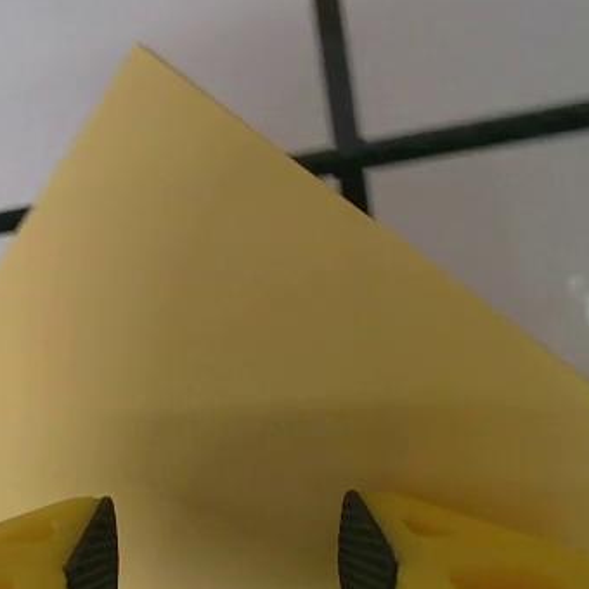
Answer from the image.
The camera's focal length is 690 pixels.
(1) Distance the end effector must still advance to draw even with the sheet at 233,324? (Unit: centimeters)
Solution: 1.8 cm.
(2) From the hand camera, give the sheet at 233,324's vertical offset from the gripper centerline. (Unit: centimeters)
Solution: 2.2 cm up.
